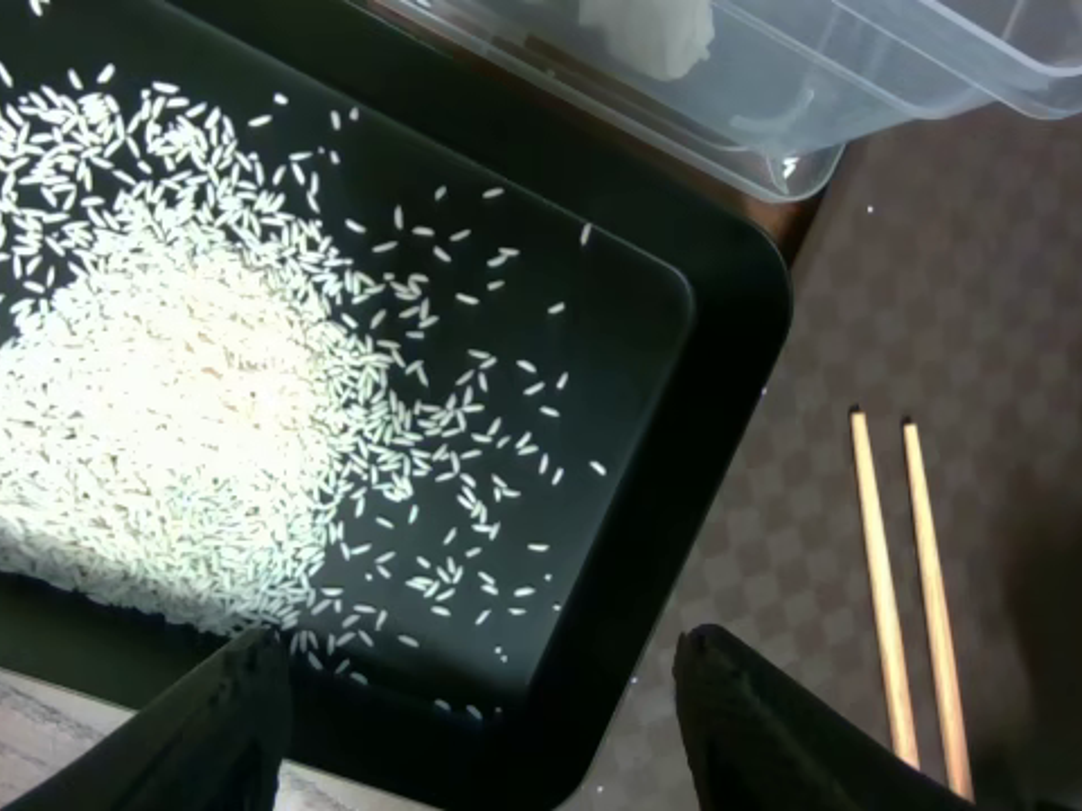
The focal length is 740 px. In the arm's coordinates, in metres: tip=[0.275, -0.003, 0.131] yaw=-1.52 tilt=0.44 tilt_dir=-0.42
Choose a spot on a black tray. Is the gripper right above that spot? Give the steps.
Black tray: at (699, 318)
Going straight down, the gripper lands at: (382, 485)
Error right in the image ≈ 0.105 m
Error up in the image ≈ 0.055 m
Image right, in the arm's axes = (cos(yaw), sin(yaw)) = (cos(-1.52), sin(-1.52)) = (0.051, -0.999)
Image up, in the arm's axes = (-sin(yaw), cos(yaw)) = (0.999, 0.051)
Move = error right × image right + error up × image up = 0.105 × (0.051, -0.999) + 0.055 × (0.999, 0.051) = (0.060, -0.102) m
Target = tip + move = (0.275, -0.003) + (0.060, -0.102) = (0.335, -0.105) m
Length of the move = √(0.060² + (-0.102)²) = 0.118 m
Lined up (within 0.02 m)? 0.118 ≥ 0.02, so no
